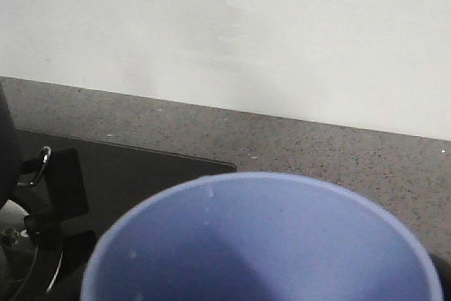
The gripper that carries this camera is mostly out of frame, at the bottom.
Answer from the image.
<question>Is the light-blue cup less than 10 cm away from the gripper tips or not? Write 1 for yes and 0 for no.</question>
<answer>1</answer>
